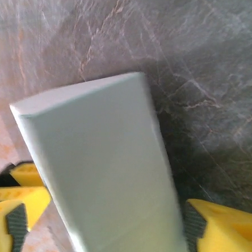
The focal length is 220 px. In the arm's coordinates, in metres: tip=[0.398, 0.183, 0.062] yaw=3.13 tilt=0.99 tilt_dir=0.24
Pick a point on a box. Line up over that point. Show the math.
Box: pixel (107, 173)
Where the gripper would land: (104, 209)
Gap right in the image ≈ -0.002 m
Gap up in the image ≈ 0.018 m
Image right, in the arm's axes = (cos(yaw), sin(yaw)) = (cos(3.13), sin(3.13)) = (-1.000, 0.012)
Image up, in the arm's axes = (-sin(yaw), cos(yaw)) = (-0.012, -1.000)
Move = gap right × image right + gap up × image up = -0.002 × (-1.000, 0.012) + 0.018 × (-0.012, -1.000) = (0.002, -0.018) m
New position = tip + move = (0.398, 0.183) + (0.002, -0.018) = (0.400, 0.165) m
Length of the move = √(0.002² + (-0.018)²) = 0.018 m
Lined up already (within 0.02 m)? 0.018 < 0.02, so yes
